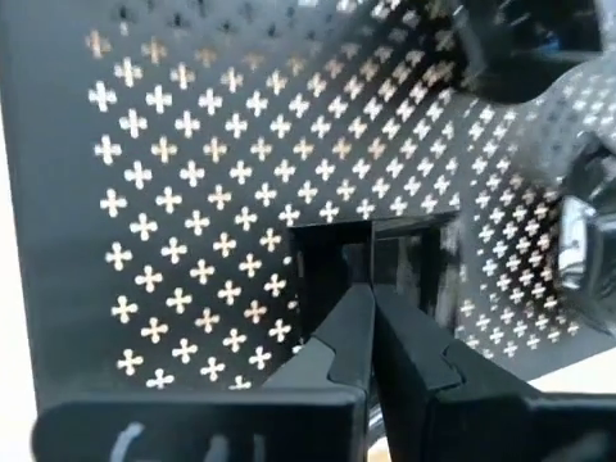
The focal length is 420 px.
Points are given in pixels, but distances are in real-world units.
| Distance (the spot at pixel (408, 268), the spot at pixel (57, 293)) | 121mm. |
| far object the spot at pixel (57, 293) vs the spot at pixel (375, 90) | The spot at pixel (375, 90). |
| sensor-to-spot at pixel (252, 44) distance | 148mm. |
| less depth (the spot at pixel (615, 55) vs the spot at pixel (408, 268)) | The spot at pixel (408, 268). |
| the spot at pixel (615, 55)–the spot at pixel (375, 90) distance | 178mm. |
